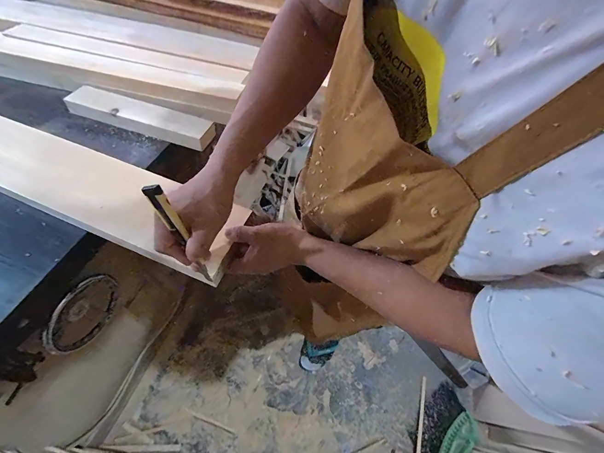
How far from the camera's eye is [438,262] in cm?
26.5

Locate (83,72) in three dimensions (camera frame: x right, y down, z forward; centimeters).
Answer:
(-46.2, -32.4, 61.1)

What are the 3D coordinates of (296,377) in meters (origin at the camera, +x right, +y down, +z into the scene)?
(-0.022, 0.591, 1.130)

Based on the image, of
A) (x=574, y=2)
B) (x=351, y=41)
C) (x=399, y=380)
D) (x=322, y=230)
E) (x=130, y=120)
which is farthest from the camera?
(x=399, y=380)

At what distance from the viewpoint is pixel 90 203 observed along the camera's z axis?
17.99 inches

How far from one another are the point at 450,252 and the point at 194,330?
120.1 centimetres

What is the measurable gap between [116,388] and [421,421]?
1.067m

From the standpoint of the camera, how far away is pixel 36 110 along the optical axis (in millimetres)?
610

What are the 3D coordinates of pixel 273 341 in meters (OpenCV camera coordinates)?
(-0.118, 0.478, 1.205)

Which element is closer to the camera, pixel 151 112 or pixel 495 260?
pixel 495 260

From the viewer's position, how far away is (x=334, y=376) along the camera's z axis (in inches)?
44.77

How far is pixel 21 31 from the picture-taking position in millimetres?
696

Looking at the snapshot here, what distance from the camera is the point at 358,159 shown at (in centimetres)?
24.1

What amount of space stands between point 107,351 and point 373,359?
95.1 centimetres

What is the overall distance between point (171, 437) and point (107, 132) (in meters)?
0.997

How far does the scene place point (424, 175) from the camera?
0.200 metres

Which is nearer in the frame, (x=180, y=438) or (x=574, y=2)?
(x=574, y=2)

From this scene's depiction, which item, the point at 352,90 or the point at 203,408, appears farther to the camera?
the point at 203,408

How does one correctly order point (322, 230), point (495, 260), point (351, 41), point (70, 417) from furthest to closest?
point (70, 417), point (322, 230), point (351, 41), point (495, 260)

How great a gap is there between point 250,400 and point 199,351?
0.924 feet

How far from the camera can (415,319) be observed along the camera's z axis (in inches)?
12.73

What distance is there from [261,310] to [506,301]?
1.129 meters

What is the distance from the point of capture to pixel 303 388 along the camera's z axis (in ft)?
3.630
